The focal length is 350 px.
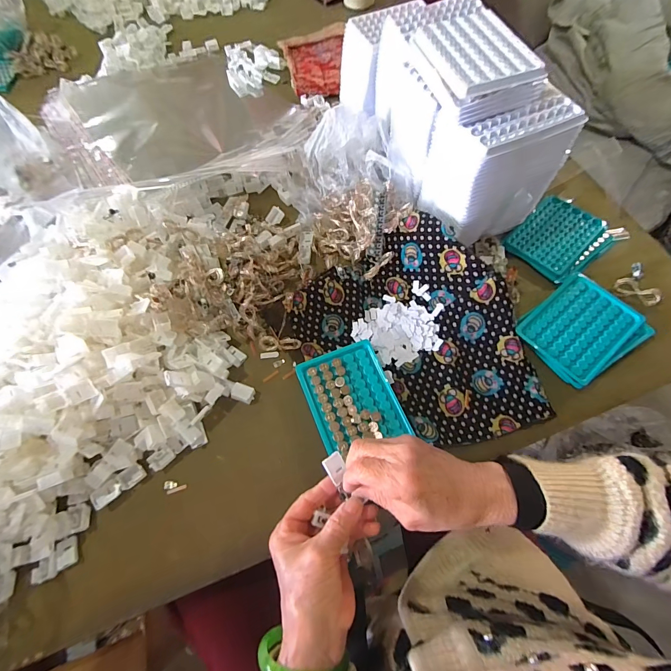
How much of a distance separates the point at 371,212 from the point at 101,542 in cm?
49.3

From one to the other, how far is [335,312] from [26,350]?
0.347 m

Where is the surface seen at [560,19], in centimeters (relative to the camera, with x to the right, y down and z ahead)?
(81.9, -115.2, 136.3)

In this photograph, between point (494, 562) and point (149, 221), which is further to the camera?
point (149, 221)

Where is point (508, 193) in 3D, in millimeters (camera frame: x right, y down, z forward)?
(211, -173, 444)

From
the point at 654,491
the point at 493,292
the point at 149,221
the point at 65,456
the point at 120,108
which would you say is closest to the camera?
the point at 654,491

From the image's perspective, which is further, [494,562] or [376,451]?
[494,562]

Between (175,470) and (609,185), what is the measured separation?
1.797 meters

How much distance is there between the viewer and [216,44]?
0.758 metres

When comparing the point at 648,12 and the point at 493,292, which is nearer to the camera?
the point at 493,292

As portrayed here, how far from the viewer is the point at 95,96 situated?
631mm

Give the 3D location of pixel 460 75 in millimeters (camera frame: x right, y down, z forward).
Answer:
(122, -256, 362)

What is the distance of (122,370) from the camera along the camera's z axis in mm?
345

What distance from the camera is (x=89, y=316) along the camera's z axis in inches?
14.67

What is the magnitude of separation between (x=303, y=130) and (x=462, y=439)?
1.818 feet

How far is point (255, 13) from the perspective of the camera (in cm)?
82.1

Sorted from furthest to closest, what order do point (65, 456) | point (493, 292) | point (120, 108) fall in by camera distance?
point (120, 108)
point (493, 292)
point (65, 456)

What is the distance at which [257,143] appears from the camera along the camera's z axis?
1.975 ft

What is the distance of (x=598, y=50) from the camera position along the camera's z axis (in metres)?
1.278

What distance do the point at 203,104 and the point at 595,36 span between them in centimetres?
142.0

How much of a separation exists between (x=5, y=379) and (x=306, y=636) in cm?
39.6

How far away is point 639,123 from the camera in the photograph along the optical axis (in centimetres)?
128.0

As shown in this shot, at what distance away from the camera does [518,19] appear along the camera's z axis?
1.675 m
